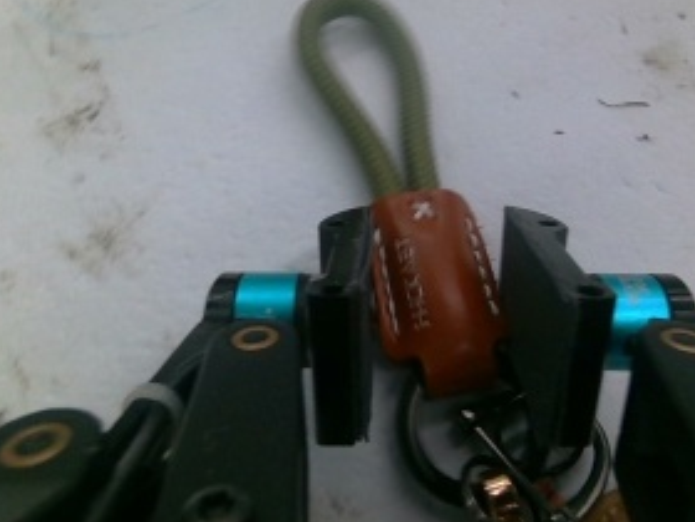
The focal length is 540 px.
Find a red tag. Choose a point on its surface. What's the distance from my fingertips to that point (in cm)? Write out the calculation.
Where the fingertips would meet: at (438, 279), depth ≈ 11.2 cm
Red tag: at (443, 324), depth ≈ 9.0 cm
Ahead = object depth - fingertip depth = 9.0 - 11.2 = -2.2 cm
Right of the fingertips ≈ -0.1 cm
Down from the fingertips ≈ 0.6 cm
Straight-line distance = sqrt(ahead^2 + right^2 + down^2) = sqrt((-2.2)^2 + (-0.1)^2 + 0.6^2) = 2.3 cm
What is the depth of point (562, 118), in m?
0.130
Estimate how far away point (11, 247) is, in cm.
11.8
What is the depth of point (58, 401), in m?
0.103
